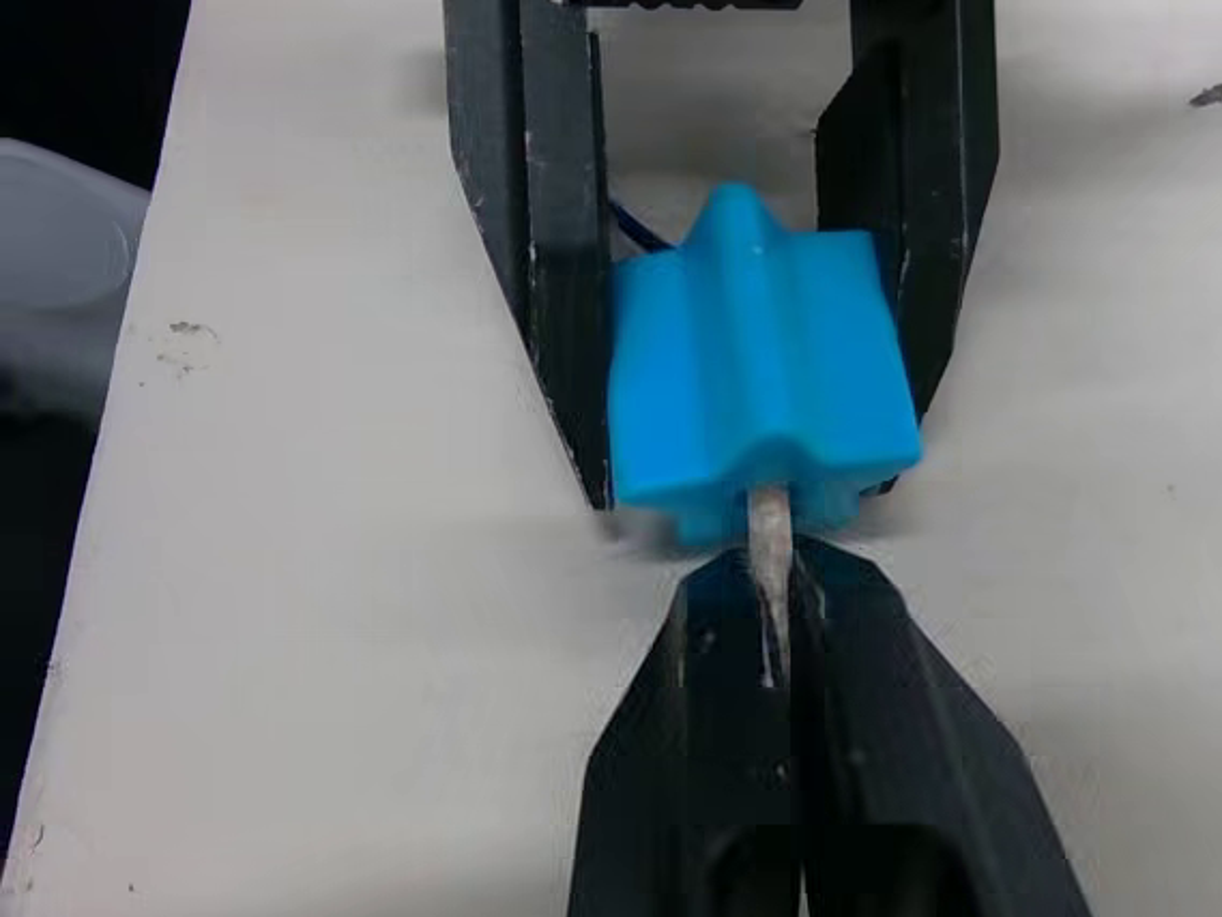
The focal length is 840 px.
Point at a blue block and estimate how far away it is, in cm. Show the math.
Location: (757, 366)
Endpoints: (611, 377), (896, 341)
Apparent span = sqrt((896 - 611)^2 + (377 - 341)^2) = 287 px
Actual span: about 3.1 cm
Depth = focal length * actual span / apparent span = 840 * 3.1 / 287 = 9.1 cm
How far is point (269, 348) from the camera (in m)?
0.11
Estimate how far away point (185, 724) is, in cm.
9.2
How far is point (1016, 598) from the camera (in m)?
0.10
